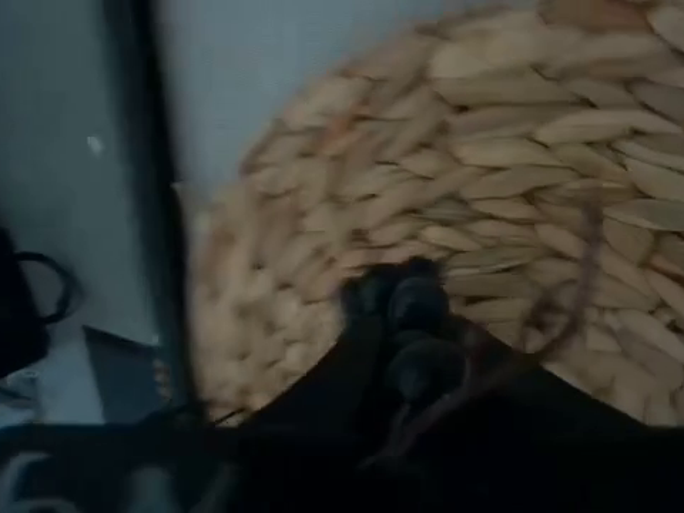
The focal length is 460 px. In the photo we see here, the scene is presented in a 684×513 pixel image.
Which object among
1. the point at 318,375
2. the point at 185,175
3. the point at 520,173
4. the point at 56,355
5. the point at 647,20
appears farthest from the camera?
the point at 56,355

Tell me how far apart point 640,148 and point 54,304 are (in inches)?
87.53

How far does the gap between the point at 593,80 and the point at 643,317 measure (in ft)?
0.27

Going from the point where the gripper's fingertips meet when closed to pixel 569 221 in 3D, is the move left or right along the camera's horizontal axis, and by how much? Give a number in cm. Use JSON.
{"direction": "right", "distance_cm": 6.1}

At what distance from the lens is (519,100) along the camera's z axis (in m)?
0.15

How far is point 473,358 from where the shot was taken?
8.1 cm

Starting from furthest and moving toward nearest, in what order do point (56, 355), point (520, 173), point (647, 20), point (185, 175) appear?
1. point (56, 355)
2. point (185, 175)
3. point (520, 173)
4. point (647, 20)

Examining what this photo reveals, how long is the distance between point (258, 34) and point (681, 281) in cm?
19.3

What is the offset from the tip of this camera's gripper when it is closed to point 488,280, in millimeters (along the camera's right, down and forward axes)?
(39, -11, 70)

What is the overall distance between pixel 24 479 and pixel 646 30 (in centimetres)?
16.9

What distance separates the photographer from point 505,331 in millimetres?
181

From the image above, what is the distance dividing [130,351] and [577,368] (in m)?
1.92

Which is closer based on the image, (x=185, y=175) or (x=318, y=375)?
(x=318, y=375)

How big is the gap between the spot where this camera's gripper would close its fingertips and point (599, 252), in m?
0.09

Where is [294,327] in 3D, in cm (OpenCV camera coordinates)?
(-2.3, 3.5, 23.3)

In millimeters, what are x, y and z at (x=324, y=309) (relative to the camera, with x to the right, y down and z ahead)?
(-8, 26, 221)

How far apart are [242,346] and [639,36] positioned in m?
0.22

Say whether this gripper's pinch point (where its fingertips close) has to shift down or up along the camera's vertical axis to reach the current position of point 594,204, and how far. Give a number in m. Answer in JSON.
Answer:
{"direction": "up", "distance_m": 0.038}

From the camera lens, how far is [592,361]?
16.7 cm

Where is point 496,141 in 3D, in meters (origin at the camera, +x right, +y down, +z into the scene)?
(0.055, -0.041, 0.160)

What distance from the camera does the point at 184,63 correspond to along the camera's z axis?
9.04 inches

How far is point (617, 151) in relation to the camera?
142 mm

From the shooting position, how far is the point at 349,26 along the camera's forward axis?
0.18 meters

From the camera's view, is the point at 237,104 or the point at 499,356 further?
the point at 237,104

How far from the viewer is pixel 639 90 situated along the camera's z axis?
134 millimetres

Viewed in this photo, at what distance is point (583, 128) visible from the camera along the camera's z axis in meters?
0.14

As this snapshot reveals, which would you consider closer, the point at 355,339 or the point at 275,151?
the point at 355,339
